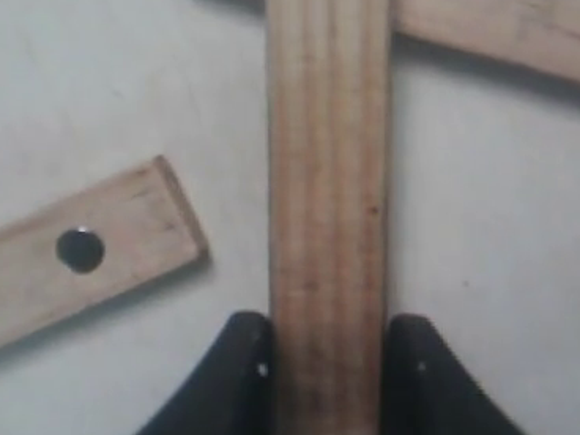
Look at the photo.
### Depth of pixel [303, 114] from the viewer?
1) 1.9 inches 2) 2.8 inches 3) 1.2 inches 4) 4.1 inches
4

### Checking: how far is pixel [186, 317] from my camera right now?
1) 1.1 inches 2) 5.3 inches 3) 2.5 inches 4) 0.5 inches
2

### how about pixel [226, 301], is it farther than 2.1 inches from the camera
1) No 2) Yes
2

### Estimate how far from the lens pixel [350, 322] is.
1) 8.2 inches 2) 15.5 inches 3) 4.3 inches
3

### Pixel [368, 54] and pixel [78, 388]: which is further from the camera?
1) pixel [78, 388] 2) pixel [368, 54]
1

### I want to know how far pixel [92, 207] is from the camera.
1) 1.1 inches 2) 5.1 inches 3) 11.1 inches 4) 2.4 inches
2

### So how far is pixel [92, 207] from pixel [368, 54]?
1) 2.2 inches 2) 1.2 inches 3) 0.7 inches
1

